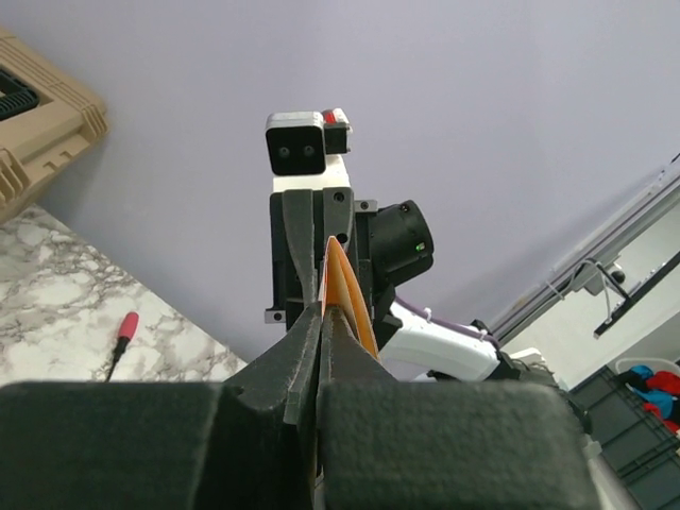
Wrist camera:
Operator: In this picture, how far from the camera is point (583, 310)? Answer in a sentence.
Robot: The depth of point (583, 310) is 242.9 centimetres.
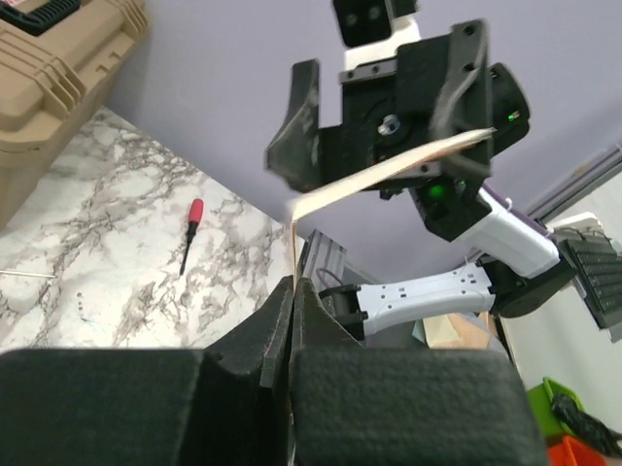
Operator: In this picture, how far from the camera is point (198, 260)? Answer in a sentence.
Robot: The depth of point (198, 260) is 63.9 centimetres.
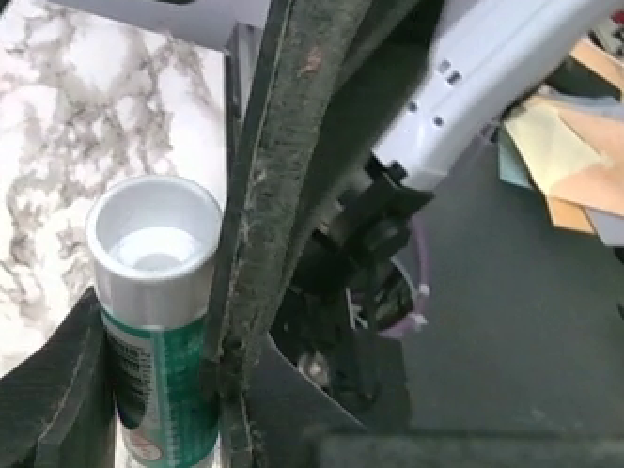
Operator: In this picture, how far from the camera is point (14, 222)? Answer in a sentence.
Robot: The depth of point (14, 222) is 50.3 centimetres.
